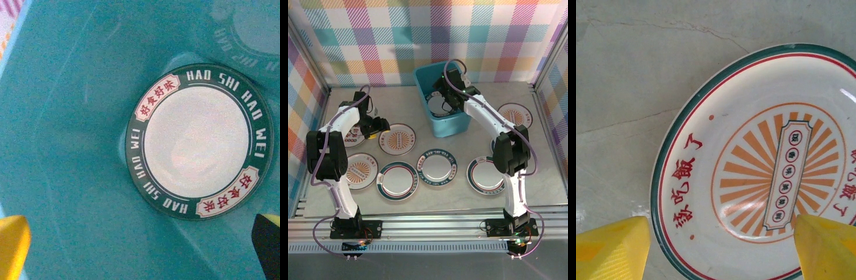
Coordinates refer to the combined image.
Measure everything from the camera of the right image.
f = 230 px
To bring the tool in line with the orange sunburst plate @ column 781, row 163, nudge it right.
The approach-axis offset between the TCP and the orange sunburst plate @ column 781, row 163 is 7.3 centimetres.
